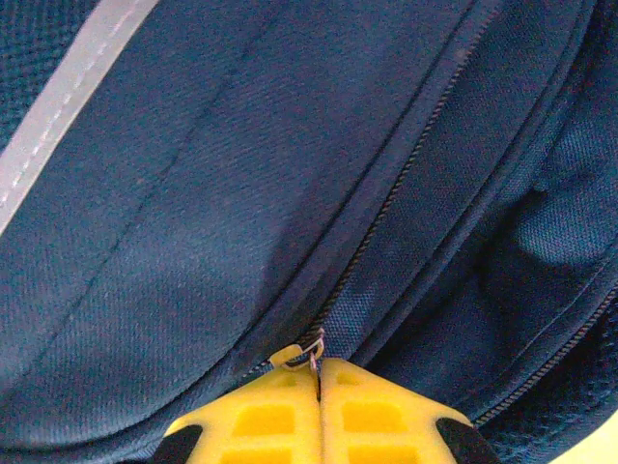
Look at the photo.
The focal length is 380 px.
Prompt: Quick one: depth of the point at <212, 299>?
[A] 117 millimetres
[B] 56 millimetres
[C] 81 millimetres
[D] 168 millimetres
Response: C

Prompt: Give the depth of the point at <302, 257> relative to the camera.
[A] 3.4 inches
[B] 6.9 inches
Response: A

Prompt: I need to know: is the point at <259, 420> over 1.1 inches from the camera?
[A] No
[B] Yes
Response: B

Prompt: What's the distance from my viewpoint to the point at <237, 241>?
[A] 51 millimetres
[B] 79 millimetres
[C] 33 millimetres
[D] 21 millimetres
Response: B

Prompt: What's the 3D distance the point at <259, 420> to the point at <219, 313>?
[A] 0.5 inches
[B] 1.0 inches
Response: B

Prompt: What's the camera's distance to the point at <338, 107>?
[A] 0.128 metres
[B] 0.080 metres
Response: B

